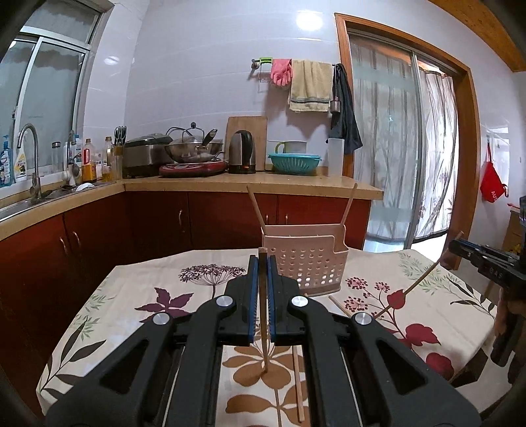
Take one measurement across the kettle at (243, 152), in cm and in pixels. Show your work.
Physical span ≈ 14.1 cm
Edges: (228, 152), (255, 152)
Span in pixels = 255 - 228 = 27 px
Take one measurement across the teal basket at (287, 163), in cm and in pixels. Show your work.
Physical span ≈ 23.8 cm
Edges: (272, 163), (318, 164)
Span in pixels = sqrt((318 - 272)^2 + (164 - 163)^2) = 46 px
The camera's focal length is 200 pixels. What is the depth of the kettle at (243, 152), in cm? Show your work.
Depth = focal length * physical span / span in pixels = 200 * 14.1 / 27 = 104.4 cm
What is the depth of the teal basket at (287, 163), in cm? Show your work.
Depth = focal length * physical span / span in pixels = 200 * 23.8 / 46 = 103.5 cm
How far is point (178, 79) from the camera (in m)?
1.166
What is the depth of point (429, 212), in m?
1.423
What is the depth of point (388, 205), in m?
1.433
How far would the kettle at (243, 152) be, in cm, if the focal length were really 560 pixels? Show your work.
Depth = focal length * physical span / span in pixels = 560 * 14.1 / 27 = 292.4 cm
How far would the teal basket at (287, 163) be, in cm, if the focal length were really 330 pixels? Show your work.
Depth = focal length * physical span / span in pixels = 330 * 23.8 / 46 = 170.7 cm
